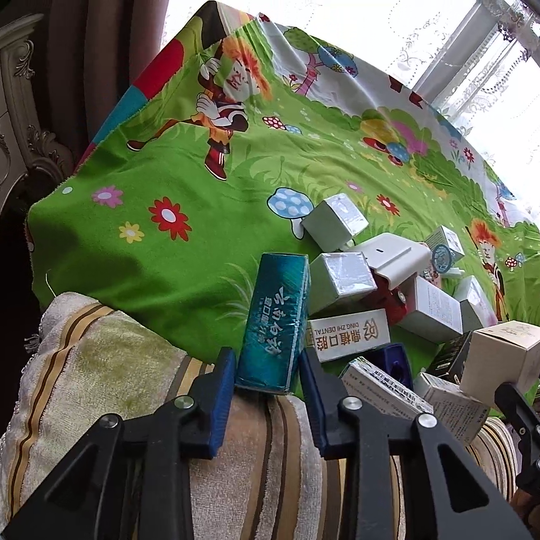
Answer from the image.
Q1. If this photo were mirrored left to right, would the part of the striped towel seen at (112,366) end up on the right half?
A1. yes

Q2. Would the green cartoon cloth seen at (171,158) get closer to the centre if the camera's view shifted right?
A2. no

